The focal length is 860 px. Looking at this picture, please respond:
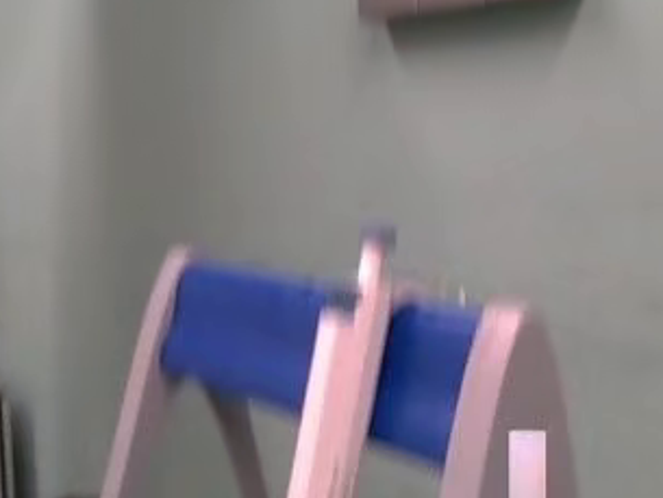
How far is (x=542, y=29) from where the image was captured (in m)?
0.771

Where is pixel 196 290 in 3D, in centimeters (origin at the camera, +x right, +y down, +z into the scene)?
(-7.9, 2.5, 53.9)

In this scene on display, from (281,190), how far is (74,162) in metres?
0.544

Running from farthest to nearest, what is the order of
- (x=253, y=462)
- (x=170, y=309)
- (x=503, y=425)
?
(x=253, y=462)
(x=170, y=309)
(x=503, y=425)

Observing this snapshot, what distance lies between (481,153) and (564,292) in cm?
16.3

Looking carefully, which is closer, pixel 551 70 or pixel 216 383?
pixel 216 383

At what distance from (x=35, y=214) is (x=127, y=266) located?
31.7cm

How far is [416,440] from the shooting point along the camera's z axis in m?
0.376

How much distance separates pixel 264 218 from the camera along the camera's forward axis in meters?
1.109

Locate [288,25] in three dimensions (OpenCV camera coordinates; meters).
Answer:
(-0.049, -0.269, 1.046)

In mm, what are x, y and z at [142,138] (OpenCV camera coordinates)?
(-273, -164, 1322)

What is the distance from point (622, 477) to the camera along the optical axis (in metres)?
0.739

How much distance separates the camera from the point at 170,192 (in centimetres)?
127.5

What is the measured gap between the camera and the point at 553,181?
77.2 centimetres

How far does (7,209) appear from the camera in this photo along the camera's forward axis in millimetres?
1702

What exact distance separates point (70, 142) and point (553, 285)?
97.6 cm

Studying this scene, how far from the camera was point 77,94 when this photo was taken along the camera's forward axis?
1.464m

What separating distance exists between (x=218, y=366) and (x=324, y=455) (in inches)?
5.65

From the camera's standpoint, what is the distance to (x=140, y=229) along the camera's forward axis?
53.03 inches

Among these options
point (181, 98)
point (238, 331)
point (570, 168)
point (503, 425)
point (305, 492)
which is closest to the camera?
point (503, 425)

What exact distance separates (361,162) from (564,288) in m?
0.296

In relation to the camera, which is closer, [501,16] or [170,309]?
[170,309]

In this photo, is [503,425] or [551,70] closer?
[503,425]
